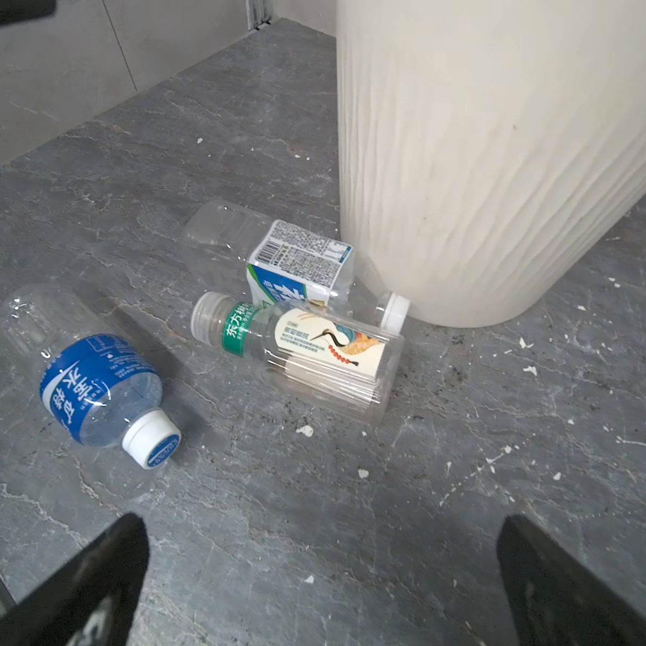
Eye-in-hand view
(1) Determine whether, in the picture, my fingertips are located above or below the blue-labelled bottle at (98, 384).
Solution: In the picture, the fingertips are below the blue-labelled bottle at (98, 384).
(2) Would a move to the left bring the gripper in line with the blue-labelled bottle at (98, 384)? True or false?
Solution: true
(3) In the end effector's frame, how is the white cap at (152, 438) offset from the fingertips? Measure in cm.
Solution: You'd move 10.8 centimeters left, 8.0 centimeters down and 11.6 centimeters forward.
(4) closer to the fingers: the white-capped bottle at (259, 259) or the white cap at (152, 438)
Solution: The white cap is the nearer one.
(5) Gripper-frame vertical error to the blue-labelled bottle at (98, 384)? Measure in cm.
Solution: Shift 5.1 centimeters down.
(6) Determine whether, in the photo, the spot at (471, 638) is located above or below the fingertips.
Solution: The spot at (471, 638) appears below the fingertips in the photo.
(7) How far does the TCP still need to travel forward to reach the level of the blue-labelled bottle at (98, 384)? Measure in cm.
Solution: I'd say 13.1 centimeters.
